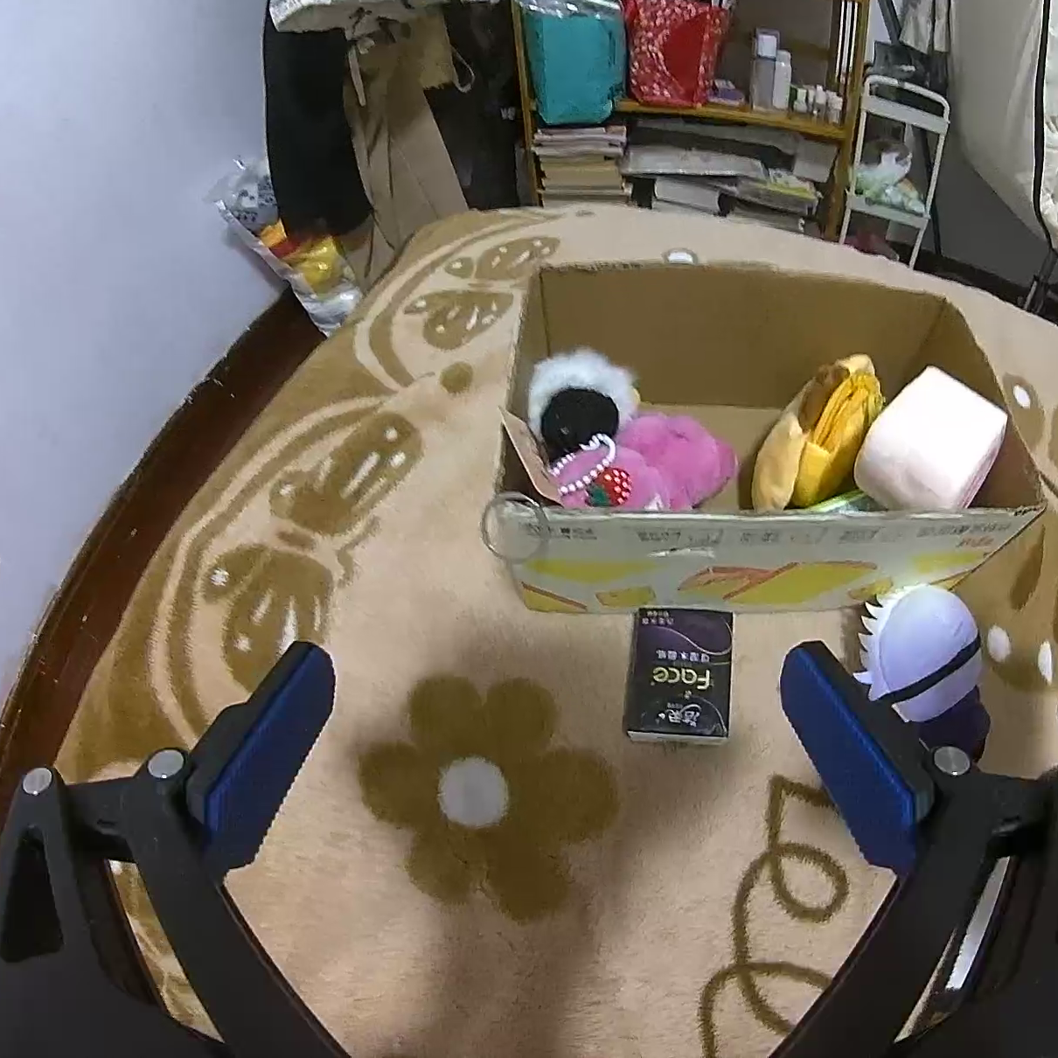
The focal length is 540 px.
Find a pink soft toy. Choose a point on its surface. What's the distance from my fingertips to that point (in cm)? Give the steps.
Where the fingertips would meet: at (557, 632), depth ≈ 13.1 cm
Pink soft toy: at (694, 463), depth ≈ 24.5 cm
Forward = object depth − fingertip depth = 24.5 − 13.1 = 11.4 cm
Right of the fingertips ≈ 6.3 cm
Down from the fingertips ≈ -4.8 cm
Straight-line distance = √(forward² + right² + down²) = √(11.4² + 6.3² + (-4.8)²) = 13.9 cm
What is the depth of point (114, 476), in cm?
83.3
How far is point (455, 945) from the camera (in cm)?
17.6
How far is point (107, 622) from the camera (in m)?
0.800
